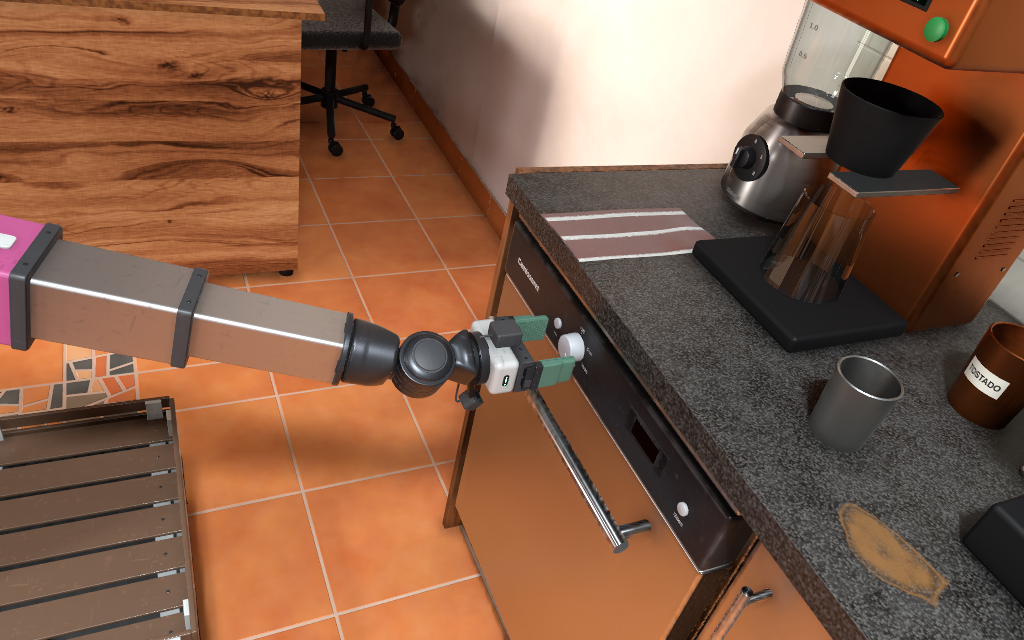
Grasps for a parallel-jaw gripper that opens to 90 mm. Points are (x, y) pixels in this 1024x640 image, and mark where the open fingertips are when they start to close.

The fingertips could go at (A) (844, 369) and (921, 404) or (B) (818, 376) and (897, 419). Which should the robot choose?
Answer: B

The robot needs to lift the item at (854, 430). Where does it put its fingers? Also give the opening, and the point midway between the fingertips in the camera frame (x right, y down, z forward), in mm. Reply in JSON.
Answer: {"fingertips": [[816, 375], [898, 421]], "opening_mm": 89, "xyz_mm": [358, 81, 784]}

